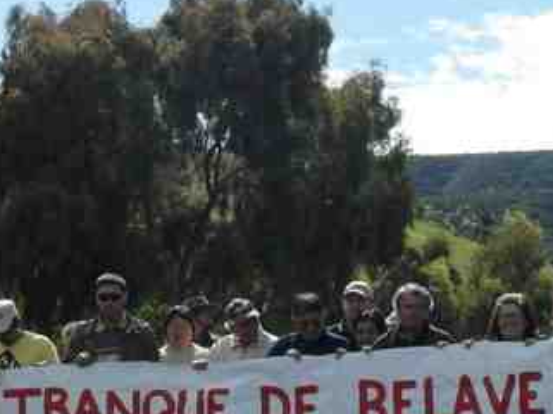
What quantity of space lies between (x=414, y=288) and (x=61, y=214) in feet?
117

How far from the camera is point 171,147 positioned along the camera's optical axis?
51302mm

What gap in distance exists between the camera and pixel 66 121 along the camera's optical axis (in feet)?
159

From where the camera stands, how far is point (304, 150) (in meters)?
51.7

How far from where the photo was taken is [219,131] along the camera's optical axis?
53059 mm

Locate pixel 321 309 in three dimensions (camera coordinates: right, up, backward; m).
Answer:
(0.31, -0.71, -11.54)

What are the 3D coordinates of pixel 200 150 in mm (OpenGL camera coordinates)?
(-2405, 1775, -53031)

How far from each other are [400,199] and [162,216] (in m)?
7.32

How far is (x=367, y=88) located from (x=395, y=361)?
43195 millimetres

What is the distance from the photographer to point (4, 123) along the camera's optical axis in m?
48.2

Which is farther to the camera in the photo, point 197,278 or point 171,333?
point 197,278

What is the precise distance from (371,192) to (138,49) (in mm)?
8305

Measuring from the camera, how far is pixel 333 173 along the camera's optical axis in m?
51.3

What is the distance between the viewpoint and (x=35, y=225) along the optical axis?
45.9 m

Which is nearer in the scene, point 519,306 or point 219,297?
point 519,306

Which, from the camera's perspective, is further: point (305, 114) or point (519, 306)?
point (305, 114)

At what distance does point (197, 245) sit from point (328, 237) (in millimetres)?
4010

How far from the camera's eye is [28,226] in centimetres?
4603

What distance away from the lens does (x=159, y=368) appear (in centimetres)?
1126

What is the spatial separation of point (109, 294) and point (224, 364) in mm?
1077

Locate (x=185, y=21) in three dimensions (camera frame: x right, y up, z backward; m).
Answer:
(-2.94, 5.95, -53.96)
